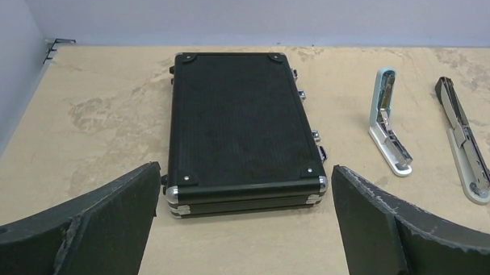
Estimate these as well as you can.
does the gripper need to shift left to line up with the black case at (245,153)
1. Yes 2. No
1
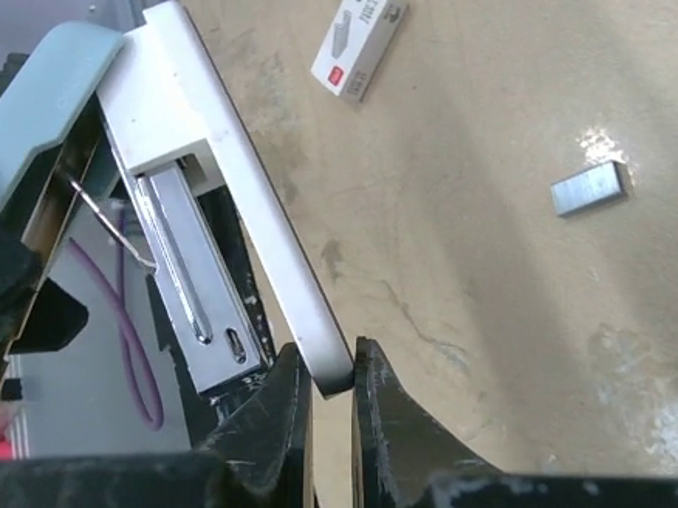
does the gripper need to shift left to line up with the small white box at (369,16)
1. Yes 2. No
2
